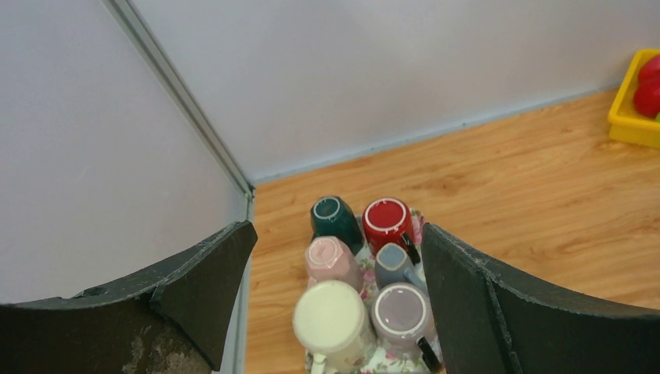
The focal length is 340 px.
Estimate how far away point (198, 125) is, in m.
0.71
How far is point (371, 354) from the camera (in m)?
0.51
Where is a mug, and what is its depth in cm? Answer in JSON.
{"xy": [333, 330], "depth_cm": 44.2}
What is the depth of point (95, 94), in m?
0.46
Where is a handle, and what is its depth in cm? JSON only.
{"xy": [430, 358], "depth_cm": 44.0}
